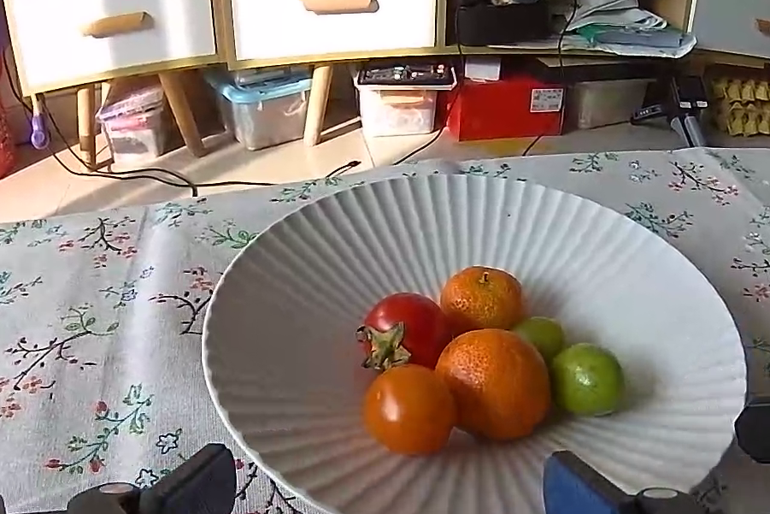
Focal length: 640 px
With pixel columns counted from the left edge, is the centre column minus the green fruit seen at [586, 377]'s column positive or negative?
Negative

If every pixel's x is replaced by image width minus x, does the green fruit seen at [586, 377] then sit to the right or left of the orange tomato seen at [406, 408]?
Left

